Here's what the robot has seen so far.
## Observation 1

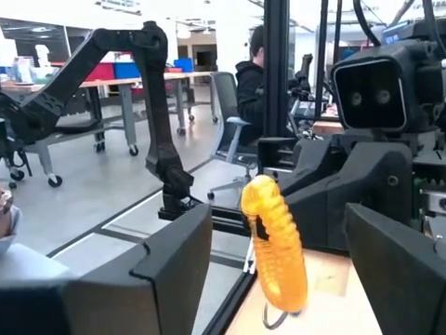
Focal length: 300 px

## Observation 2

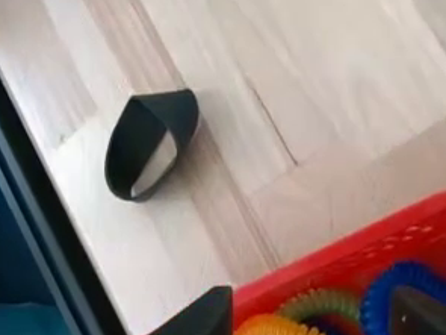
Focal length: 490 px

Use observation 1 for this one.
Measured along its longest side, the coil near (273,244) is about 6 cm.
